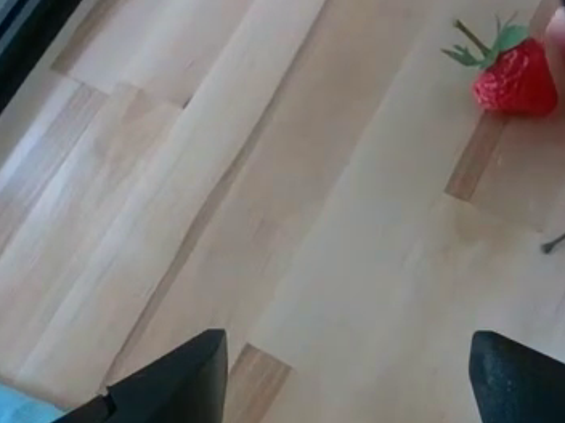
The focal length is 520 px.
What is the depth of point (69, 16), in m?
0.291
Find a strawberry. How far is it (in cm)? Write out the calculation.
Position in the image: (514, 85)
Endpoints: (499, 111), (502, 25)
Size in the image = √((502 - 499)² + (111 - 25)²) = 86 px
True size ≈ 3.4 cm
Depth = focal length · true size / size in the image = 520 · 3.4 / 86 = 20.6 cm
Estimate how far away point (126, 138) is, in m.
0.261
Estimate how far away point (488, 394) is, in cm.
9.8
